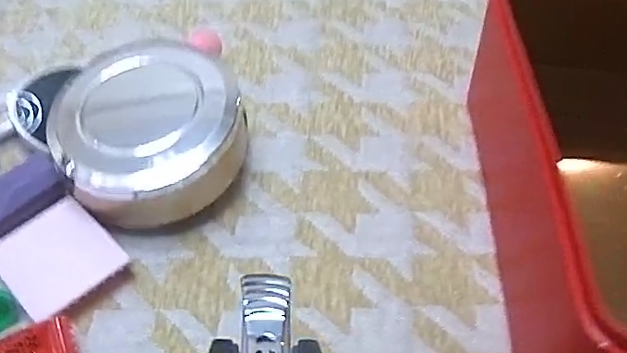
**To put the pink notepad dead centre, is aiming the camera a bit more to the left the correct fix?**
yes

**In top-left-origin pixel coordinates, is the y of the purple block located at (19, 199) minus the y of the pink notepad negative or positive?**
negative

